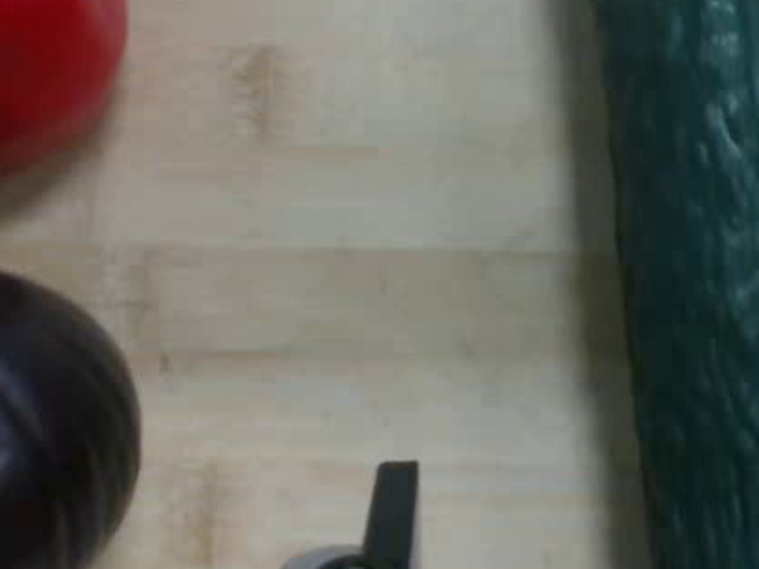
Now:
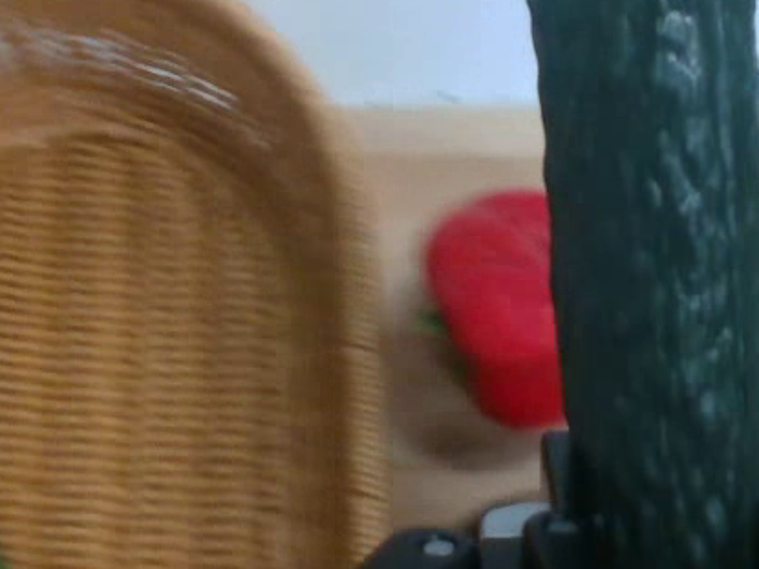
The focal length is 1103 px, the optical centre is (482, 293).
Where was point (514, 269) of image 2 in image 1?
out of view
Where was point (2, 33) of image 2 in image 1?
out of view
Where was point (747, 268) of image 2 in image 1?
moved
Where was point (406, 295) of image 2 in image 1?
out of view
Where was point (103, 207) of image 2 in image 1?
out of view
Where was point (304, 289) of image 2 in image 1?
out of view
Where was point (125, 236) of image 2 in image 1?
out of view
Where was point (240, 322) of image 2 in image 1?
out of view
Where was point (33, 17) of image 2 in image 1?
out of view
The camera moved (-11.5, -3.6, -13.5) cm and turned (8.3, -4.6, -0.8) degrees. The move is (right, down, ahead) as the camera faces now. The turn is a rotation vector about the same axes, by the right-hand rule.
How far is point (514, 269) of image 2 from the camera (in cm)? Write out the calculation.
Same point in image 1: out of view, so can't triangulate
Estimated depth ~ 34.8 cm
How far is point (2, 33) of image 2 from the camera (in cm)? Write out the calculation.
Same point in image 1: out of view, so can't triangulate
Estimated depth ~ 41.1 cm
